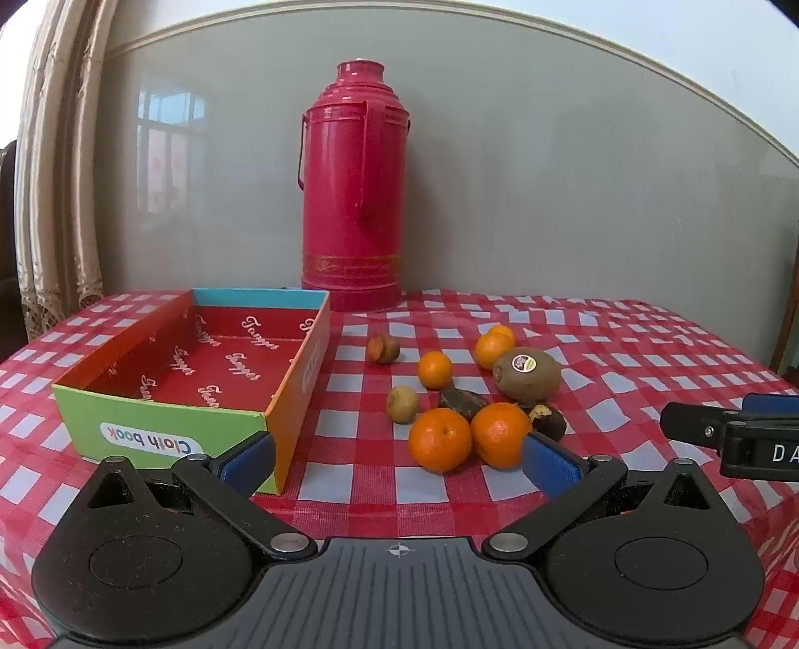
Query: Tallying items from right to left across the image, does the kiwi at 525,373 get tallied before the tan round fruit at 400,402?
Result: Yes
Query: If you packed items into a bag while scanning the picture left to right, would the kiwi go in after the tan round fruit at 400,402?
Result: Yes
